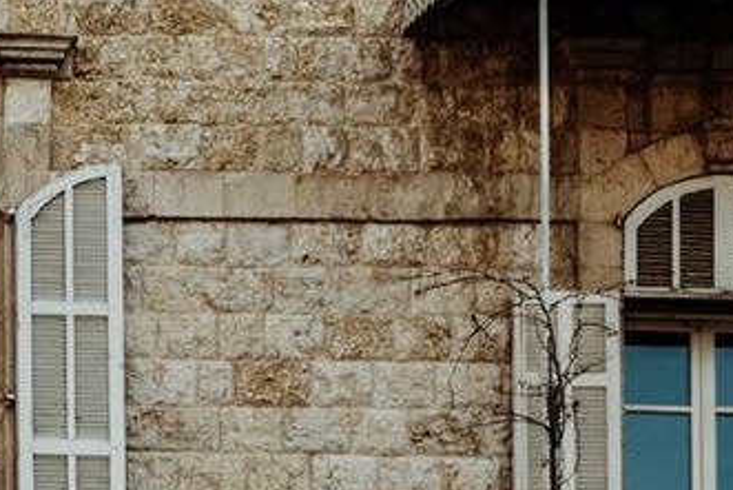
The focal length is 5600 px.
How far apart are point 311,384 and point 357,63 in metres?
1.56

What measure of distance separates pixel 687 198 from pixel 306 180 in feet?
5.91

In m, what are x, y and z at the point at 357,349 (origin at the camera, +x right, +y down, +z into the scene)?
(-0.04, 0.49, 26.20)

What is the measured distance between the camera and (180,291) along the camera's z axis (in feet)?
86.0

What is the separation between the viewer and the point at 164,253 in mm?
26221

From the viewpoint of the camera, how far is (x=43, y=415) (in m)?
25.9

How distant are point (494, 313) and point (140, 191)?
176cm

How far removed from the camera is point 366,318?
26.2 meters

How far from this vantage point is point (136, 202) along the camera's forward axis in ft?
86.1

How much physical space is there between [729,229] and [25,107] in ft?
11.0

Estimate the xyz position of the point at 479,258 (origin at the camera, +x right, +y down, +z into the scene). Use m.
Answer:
(0.53, 0.06, 26.35)

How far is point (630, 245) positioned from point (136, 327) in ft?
7.74

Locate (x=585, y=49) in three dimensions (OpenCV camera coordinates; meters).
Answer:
(1.04, -0.92, 26.54)

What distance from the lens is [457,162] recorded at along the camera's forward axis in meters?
26.4

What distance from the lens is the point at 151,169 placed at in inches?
1034

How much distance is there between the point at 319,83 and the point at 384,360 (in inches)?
53.4

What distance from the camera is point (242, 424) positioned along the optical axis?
2608cm

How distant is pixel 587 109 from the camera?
26.5 metres
